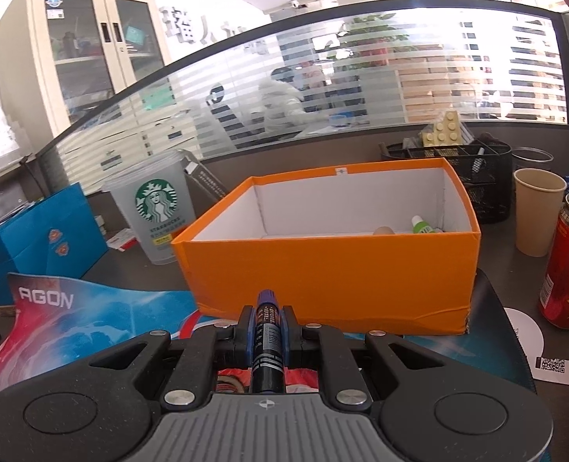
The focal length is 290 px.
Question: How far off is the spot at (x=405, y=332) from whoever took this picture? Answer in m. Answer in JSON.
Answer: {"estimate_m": 0.238}

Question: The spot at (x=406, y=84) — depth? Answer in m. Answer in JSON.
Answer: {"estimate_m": 0.414}

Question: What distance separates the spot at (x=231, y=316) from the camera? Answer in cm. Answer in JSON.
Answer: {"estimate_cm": 31.2}

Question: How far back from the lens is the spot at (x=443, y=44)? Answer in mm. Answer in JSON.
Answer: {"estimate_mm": 357}

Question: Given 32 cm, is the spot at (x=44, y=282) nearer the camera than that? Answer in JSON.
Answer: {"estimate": false}

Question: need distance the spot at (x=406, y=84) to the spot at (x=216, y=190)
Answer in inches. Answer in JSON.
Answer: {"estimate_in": 14.9}

